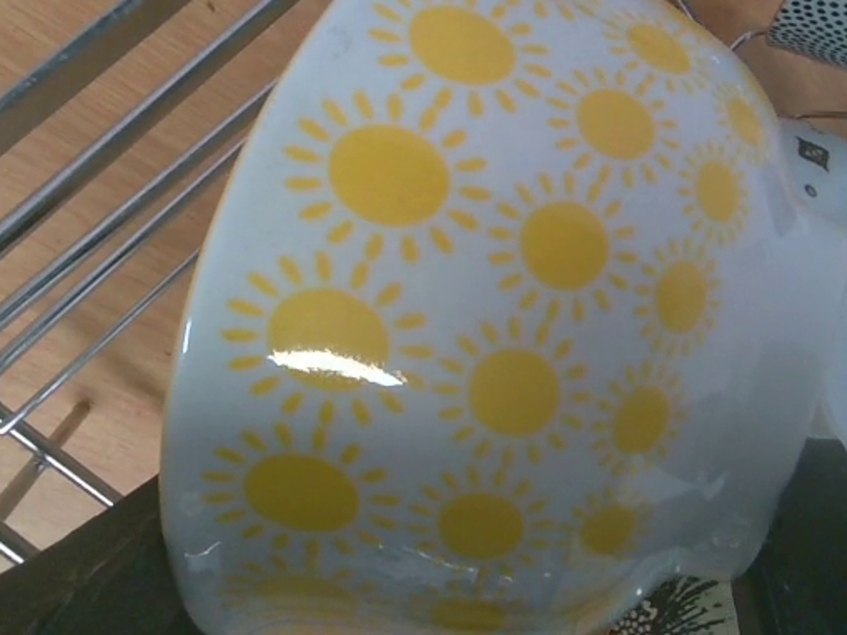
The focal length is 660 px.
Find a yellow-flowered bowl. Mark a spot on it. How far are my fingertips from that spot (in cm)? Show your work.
Where the fingertips would meet: at (490, 463), depth ≈ 9.5 cm
Yellow-flowered bowl: at (518, 286), depth ≈ 6.7 cm
Ahead = object depth − fingertip depth = 6.7 − 9.5 = -2.8 cm
Right of the fingertips ≈ 0.3 cm
Down from the fingertips ≈ -2.8 cm
Distance = √(ahead² + right² + down²) = √((-2.8)² + 0.3² + (-2.8)²) = 4.0 cm
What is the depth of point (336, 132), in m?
0.07
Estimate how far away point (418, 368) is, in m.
0.07
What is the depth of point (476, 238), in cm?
6.7
